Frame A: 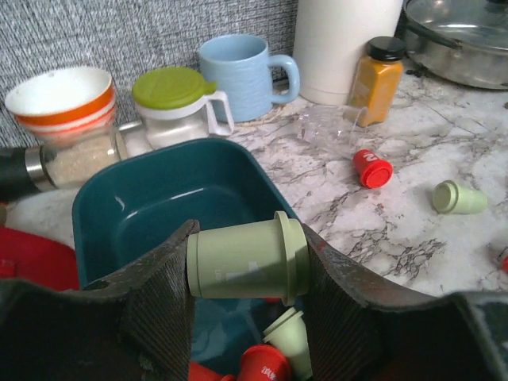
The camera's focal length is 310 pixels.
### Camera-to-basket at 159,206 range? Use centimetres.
33.0 cm

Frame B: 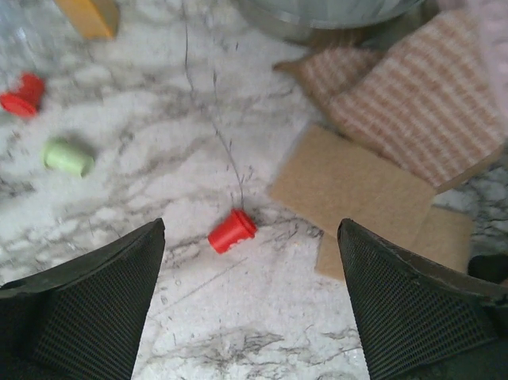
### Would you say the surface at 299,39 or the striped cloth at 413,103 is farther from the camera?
The surface at 299,39

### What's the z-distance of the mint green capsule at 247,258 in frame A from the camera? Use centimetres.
11.1 cm

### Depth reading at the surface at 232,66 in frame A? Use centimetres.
37.0 cm

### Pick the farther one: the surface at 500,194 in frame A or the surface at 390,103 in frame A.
The surface at 390,103 in frame A

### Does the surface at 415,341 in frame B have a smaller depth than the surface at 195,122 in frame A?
Yes

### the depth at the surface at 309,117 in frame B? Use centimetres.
35.9 cm

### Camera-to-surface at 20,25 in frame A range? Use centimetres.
35.7 cm

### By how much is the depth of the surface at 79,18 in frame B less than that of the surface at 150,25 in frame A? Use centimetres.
7.5 cm

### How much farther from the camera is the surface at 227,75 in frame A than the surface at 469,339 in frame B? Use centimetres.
31.6 cm

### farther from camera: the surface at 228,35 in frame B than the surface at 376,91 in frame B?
Yes

